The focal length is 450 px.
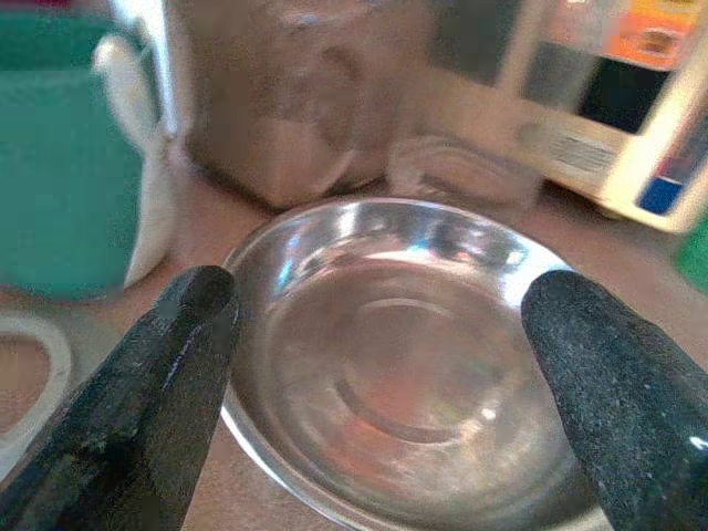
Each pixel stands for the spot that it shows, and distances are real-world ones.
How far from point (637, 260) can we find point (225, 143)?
24.8 cm

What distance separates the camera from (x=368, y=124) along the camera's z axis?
0.730 ft

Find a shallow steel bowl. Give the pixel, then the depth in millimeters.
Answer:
(398, 366), 185 millimeters

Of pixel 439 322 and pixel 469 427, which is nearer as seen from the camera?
pixel 469 427

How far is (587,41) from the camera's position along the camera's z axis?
0.231 meters

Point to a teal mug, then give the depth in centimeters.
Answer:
(61,183), 14.0 centimeters

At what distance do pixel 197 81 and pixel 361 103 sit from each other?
8.5cm

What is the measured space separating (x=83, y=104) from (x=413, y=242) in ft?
0.501

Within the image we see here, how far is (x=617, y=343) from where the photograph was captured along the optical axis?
7.2 cm

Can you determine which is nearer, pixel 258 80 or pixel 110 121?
pixel 110 121

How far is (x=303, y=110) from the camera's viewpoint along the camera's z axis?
0.665ft

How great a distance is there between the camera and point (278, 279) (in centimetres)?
20.6

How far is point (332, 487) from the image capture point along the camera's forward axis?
0.144 metres

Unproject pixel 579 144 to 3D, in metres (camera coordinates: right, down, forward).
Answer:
(0.130, -0.072, 0.260)

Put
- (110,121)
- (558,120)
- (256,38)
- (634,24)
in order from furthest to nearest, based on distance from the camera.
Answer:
1. (558,120)
2. (634,24)
3. (256,38)
4. (110,121)

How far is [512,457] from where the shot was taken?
0.160 m

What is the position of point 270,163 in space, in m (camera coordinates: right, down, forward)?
(-0.043, -0.052, 0.223)

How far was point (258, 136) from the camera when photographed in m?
0.218

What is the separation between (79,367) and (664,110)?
29.1 centimetres
